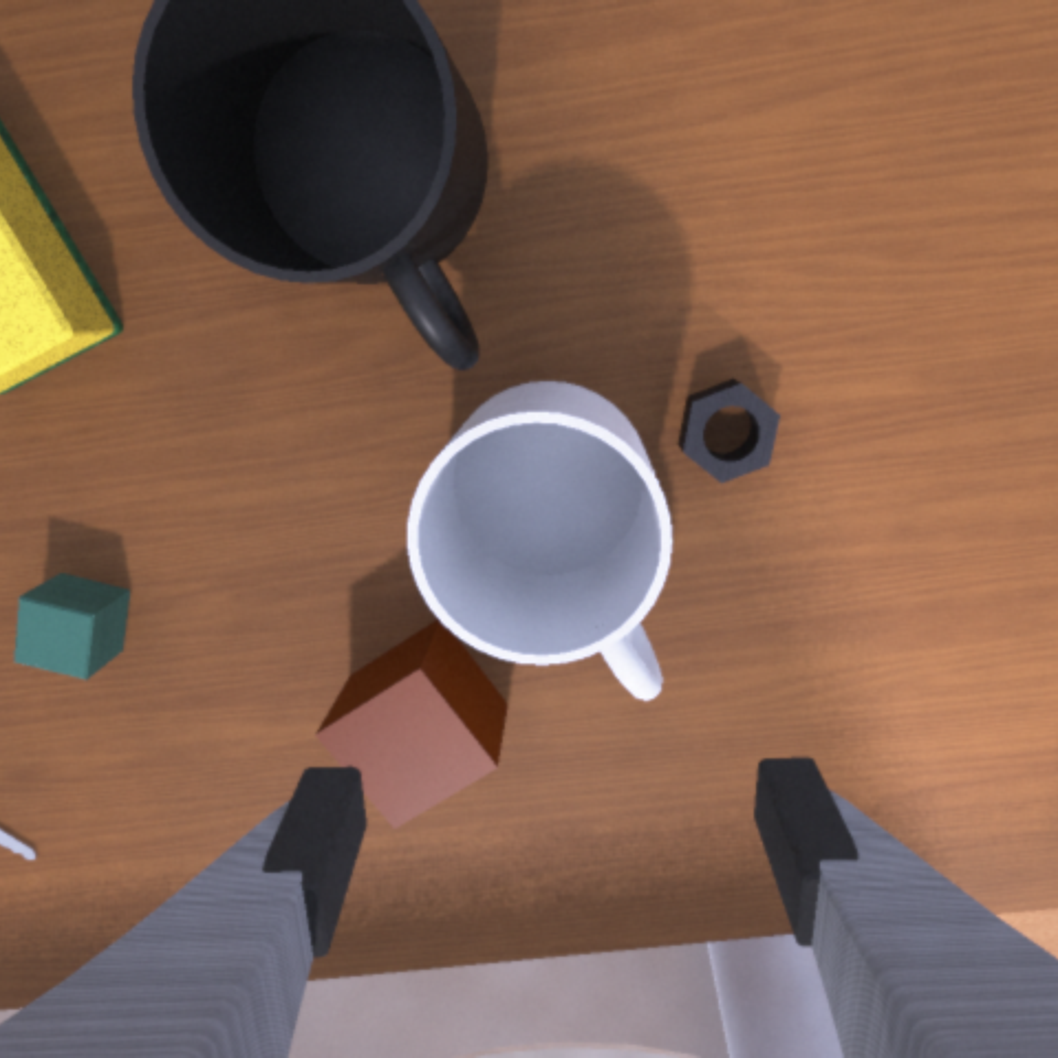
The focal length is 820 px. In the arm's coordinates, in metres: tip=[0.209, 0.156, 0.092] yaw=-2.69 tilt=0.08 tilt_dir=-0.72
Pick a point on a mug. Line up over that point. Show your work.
Mug: pixel (545, 532)
Spot straight below the gripper: (569, 519)
Error right in the picture ≈ -0.009 m
Error up in the picture ≈ -0.005 m
Picture right, in the arm's axes = (cos(yaw), sin(yaw)) = (cos(-2.69), sin(-2.69)) = (-0.900, -0.436)
Picture up, in the arm's axes = (-sin(yaw), cos(yaw)) = (0.436, -0.900)
Move = error right * picture right + error up * picture up = -0.009 * (-0.900, -0.436) + (-0.005) * (0.436, -0.900) = (0.006, 0.008) m
Goal = tip + move = (0.209, 0.156) + (0.006, 0.008) = (0.215, 0.164) m
Length of the move = sqrt(0.006^2 + 0.008^2) = 0.010 m
Lined up before moving (within 0.02 m)? 0.010 < 0.02, so yes
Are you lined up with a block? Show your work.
Block: pixel (417, 724)
Spot straight below the gripper: (569, 519)
Error right in the picture ≈ -0.056 m
Error up in the picture ≈ -0.064 m
Picture right, in the arm's axes = (cos(yaw), sin(yaw)) = (cos(-2.69), sin(-2.69)) = (-0.900, -0.436)
Picture up, in the arm's axes = (-sin(yaw), cos(yaw)) = (0.436, -0.900)
Move = error right * picture right + error up * picture up = -0.056 * (-0.900, -0.436) + (-0.064) * (0.436, -0.900) = (0.022, 0.082) m
Goal = tip + move = (0.209, 0.156) + (0.022, 0.082) = (0.231, 0.238) m
Length of the move = sqrt(0.022^2 + 0.082^2) = 0.085 m
Lined up (within 0.02 m)? 0.085 >= 0.02, so no
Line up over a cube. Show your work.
Cube: pixel (71, 624)
Spot straight below the gripper: (569, 519)
Error right in the picture ≈ -0.188 m
Error up in the picture ≈ -0.033 m
Picture right, in the arm's axes = (cos(yaw), sin(yaw)) = (cos(-2.69), sin(-2.69)) = (-0.900, -0.436)
Picture up, in the arm's axes = (-sin(yaw), cos(yaw)) = (0.436, -0.900)
Move = error right * picture right + error up * picture up = -0.188 * (-0.900, -0.436) + (-0.033) * (0.436, -0.900) = (0.155, 0.112) m
Goal = tip + move = (0.209, 0.156) + (0.155, 0.112) = (0.364, 0.268) m
Length of the move = sqrt(0.155^2 + 0.112^2) = 0.191 m
Lined up before moving (within 0.02 m)? 0.191 >= 0.02, so no
